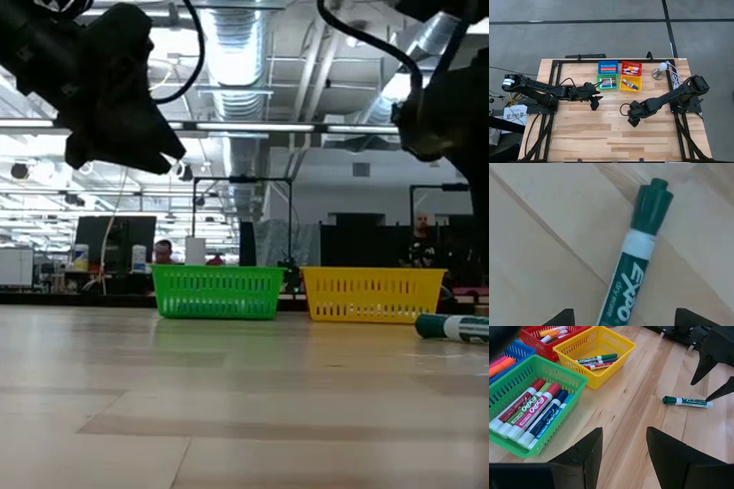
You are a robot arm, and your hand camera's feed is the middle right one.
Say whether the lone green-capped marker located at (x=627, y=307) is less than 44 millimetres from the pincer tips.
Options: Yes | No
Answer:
Yes
